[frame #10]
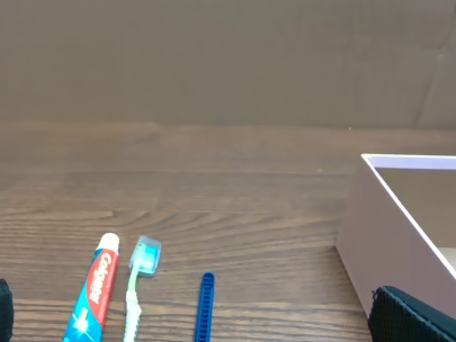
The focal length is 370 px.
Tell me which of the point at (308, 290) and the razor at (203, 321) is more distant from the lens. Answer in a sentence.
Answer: Of the point at (308, 290) and the razor at (203, 321), the one with the larger depth is the point at (308, 290).
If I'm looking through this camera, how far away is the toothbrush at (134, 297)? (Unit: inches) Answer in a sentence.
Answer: Measured from the camera, the toothbrush at (134, 297) is 11.4 inches away.
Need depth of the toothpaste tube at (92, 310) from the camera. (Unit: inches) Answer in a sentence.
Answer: Along the camera's viewing axis, the toothpaste tube at (92, 310) is 10.4 inches out.
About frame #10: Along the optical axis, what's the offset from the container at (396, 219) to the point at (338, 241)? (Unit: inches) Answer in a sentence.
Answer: The front-to-back separation from the container at (396, 219) back to the point at (338, 241) is 3.9 inches.
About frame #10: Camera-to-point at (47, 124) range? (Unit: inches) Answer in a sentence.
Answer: Looking through the camera, the point at (47, 124) is about 22.9 inches away.
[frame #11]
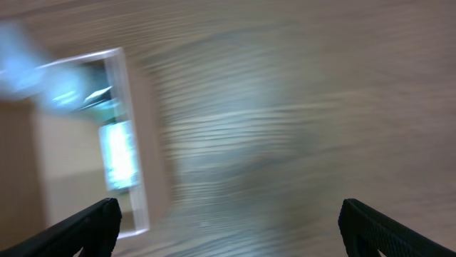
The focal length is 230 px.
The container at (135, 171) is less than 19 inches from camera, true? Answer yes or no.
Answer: yes
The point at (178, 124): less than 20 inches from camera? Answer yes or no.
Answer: yes
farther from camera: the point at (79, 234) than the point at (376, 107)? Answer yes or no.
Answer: no
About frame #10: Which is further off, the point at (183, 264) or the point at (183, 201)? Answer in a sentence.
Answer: Ranking the point at (183, 264) and the point at (183, 201) by depth, the farther comes out as the point at (183, 201).
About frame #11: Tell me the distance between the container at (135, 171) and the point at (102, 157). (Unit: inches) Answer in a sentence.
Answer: The real-world distance between the container at (135, 171) and the point at (102, 157) is approximately 5.2 inches.
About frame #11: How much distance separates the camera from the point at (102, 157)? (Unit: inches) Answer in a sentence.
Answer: The distance from the camera to the point at (102, 157) is 13.0 inches.
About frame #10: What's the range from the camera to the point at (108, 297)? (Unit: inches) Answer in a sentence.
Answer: The image puts the point at (108, 297) at a depth of 11.0 inches.
